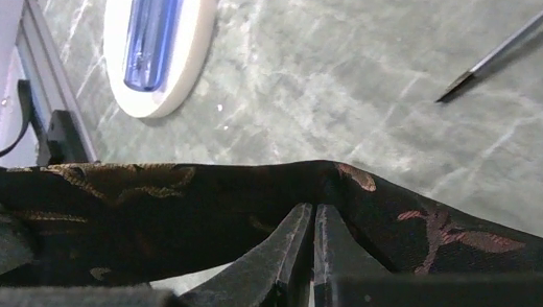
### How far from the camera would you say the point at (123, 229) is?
The camera is 11.4 cm from the point at (123, 229).

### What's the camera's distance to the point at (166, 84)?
It's 23.8 cm away.

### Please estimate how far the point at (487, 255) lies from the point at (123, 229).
Just about 9.1 cm.

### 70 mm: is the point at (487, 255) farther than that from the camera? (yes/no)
yes

